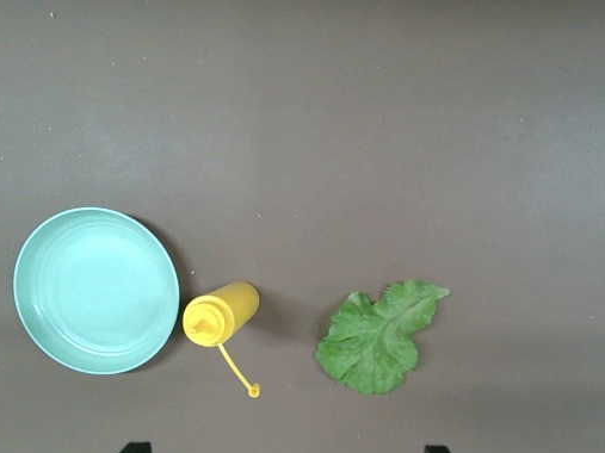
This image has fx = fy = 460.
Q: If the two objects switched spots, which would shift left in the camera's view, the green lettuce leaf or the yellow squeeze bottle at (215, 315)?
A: the green lettuce leaf
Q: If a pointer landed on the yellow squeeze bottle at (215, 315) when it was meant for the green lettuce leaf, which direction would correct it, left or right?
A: right
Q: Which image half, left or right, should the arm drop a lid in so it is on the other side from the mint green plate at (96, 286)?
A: right
